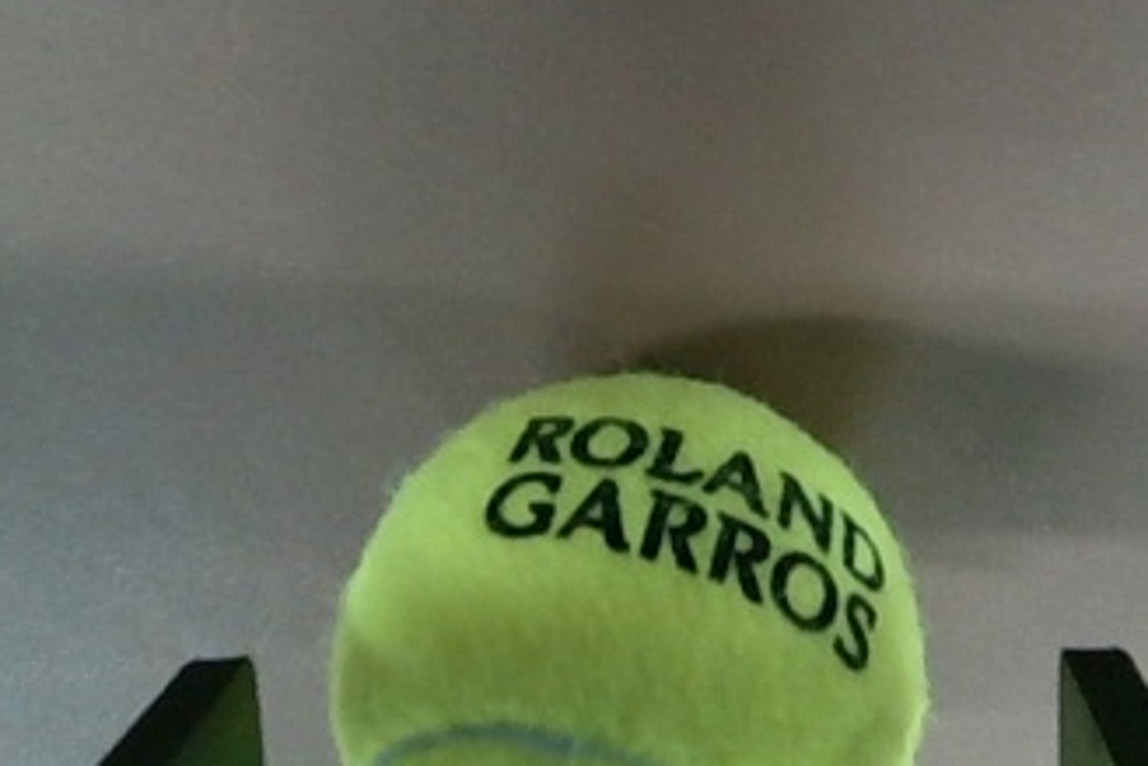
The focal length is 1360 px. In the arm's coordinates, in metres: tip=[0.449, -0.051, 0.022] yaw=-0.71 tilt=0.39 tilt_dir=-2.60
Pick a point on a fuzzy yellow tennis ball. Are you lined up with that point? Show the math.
Fuzzy yellow tennis ball: at (628, 676)
Where the gripper would land: (660, 676)
Error right in the picture ≈ 0.003 m
Error up in the picture ≈ 0.029 m
Picture right, in the arm's axes = (cos(yaw), sin(yaw)) = (cos(-0.71), sin(-0.71)) = (0.758, -0.652)
Picture up, in the arm's axes = (-sin(yaw), cos(yaw)) = (0.652, 0.758)
Move = error right × picture right + error up × picture up = 0.003 × (0.758, -0.652) + 0.029 × (0.652, 0.758) = (0.021, 0.020) m
New position = tip + move = (0.449, -0.051) + (0.021, 0.020) = (0.470, -0.031) m
Length of the move = √(0.021² + 0.020²) = 0.029 m
Lined up (within 0.02 m)? 0.029 ≥ 0.02, so no
